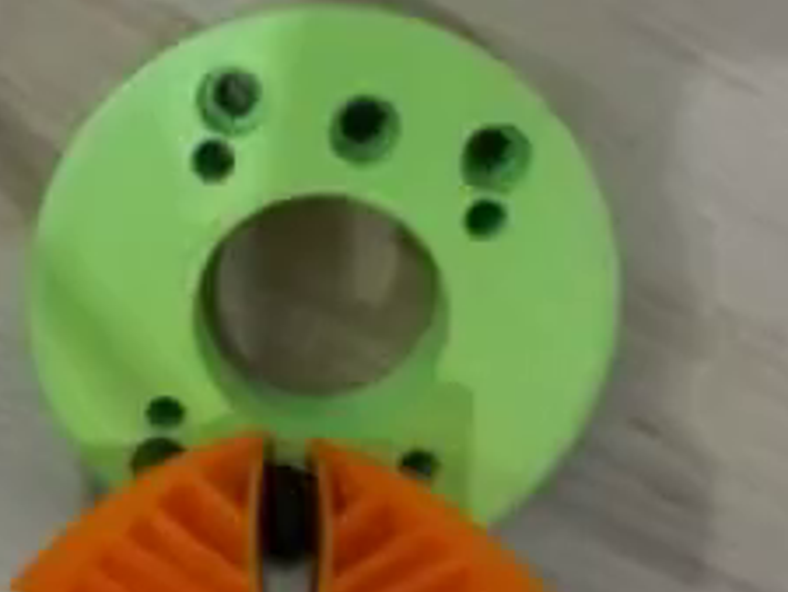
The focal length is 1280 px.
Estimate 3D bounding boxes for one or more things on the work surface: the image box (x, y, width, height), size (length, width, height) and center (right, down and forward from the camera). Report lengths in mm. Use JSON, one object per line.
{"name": "green ring", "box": [32, 7, 588, 515], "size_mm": [85, 69, 27], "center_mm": [-9, -7, 196]}

